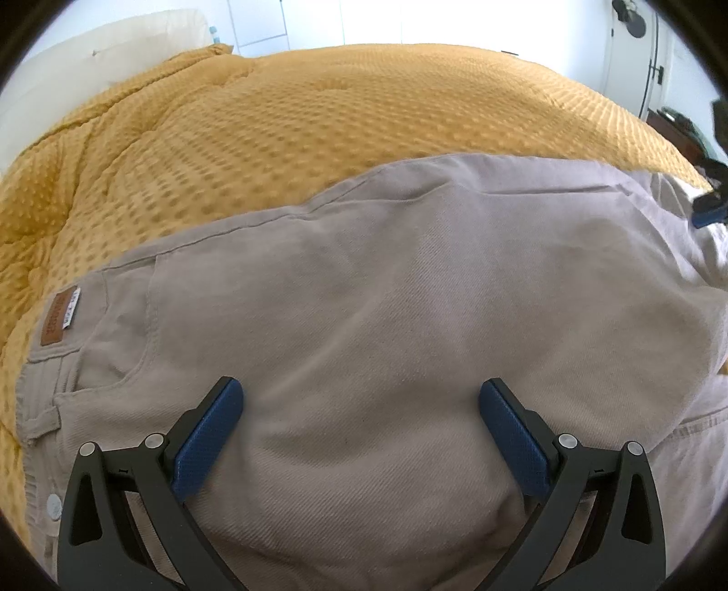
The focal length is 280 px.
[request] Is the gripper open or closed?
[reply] It is open.
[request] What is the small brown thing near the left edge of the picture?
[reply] It is a brown patch or label sewn onto the fabric, with a small white tag beside it.
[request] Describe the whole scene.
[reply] A greyish-brown garment is spread over a textured mustard-yellow cover, which looks like it is on a bed. Two black gripper fingers with blue pads reach in from the bottom of the view. Behind the bed are white surfaces and part of a white door.
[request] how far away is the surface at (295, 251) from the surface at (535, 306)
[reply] 0.134 meters
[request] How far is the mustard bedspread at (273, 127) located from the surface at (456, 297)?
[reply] 0.251 meters
